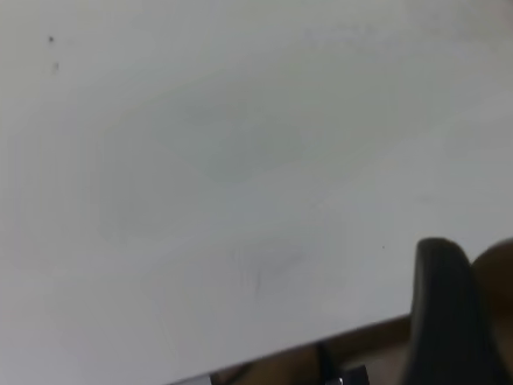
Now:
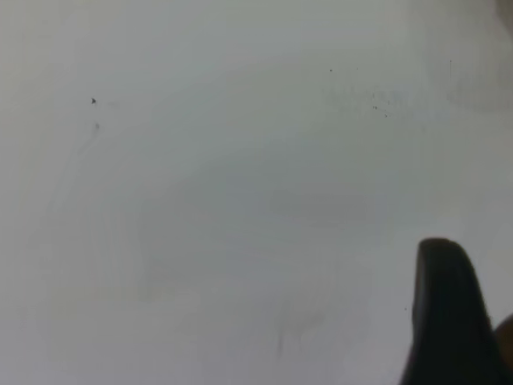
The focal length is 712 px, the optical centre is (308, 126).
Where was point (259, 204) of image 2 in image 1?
[232, 146]
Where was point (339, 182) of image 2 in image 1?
[315, 121]
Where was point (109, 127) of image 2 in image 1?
[68, 67]
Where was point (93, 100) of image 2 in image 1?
[50, 40]
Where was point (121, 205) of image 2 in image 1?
[87, 151]
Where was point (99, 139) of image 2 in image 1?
[59, 80]
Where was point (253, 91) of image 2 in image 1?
[221, 25]
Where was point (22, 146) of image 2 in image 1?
out of view
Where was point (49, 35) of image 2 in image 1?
out of view
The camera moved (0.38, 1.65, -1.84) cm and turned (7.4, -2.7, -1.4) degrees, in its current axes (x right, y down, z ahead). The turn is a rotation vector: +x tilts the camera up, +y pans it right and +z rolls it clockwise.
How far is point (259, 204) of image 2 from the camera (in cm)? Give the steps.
Same point in image 1: (232, 146)
Lens distortion: small
Corrected for the turn = (232, 146) rotated by (-7.4, 2.7, 1.4) degrees = (264, 237)
Parallax in y = 237 − 204 = 33 px
Pixels from centre = 237 − 126 = 111 px
Depth = (focal length × move down − pixels from centre × move ahead) / parallax = (712 × 1.65 − 111 × (-1.84)) / 33 = (1174.8 − (-204.24)) / 33 = 1379.04 / 33 = 41.8 cm
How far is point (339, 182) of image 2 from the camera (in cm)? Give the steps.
Same point in image 1: (315, 121)
Lens distortion: small
Corrected for the turn = (315, 121) rotated by (-7.4, 2.7, 1.4) degrees = (348, 214)
Parallax in y = 214 − 182 = 32 px
Pixels from centre = 214 − 126 = 88 px
Depth = (focal length × move down − pixels from centre × move ahead) / parallax = (712 × 1.65 − 88 × (-1.84)) / 32 = (1174.8 − (-161.92)) / 32 = 1336.72 / 32 = 41.8 cm
